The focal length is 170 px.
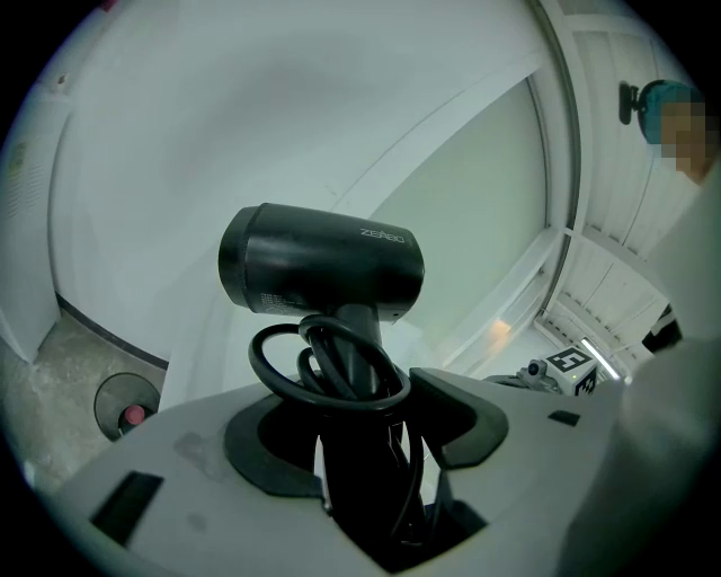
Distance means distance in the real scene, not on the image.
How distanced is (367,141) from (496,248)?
1212 mm

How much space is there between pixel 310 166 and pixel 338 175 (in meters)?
0.070

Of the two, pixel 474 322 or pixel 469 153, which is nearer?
pixel 469 153

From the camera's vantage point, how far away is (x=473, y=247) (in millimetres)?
934

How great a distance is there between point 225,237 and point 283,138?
1.148 feet

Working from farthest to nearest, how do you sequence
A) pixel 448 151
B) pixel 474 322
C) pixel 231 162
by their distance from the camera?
pixel 474 322 > pixel 448 151 > pixel 231 162

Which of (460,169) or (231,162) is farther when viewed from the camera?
(460,169)

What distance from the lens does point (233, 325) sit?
0.666 ft

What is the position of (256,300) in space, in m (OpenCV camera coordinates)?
(-0.069, 0.008, 0.101)

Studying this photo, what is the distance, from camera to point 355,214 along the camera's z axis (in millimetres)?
439

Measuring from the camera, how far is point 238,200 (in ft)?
1.014

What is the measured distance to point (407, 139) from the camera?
359 mm

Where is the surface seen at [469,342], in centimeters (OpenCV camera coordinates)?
(103.9, 52.5, 145.4)

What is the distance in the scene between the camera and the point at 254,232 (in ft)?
0.296

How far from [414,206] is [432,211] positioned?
10.8 centimetres

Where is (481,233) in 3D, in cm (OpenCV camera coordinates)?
(73.4, -33.4, 89.5)

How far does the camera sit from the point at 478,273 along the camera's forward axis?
111.8 centimetres

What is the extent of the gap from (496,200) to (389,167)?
85.1 cm

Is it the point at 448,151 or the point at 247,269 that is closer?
the point at 247,269

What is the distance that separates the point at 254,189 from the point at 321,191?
0.515 feet

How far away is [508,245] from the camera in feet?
3.619

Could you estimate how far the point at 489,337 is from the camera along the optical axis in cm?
197.7

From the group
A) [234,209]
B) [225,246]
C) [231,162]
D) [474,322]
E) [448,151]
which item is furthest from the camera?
[474,322]
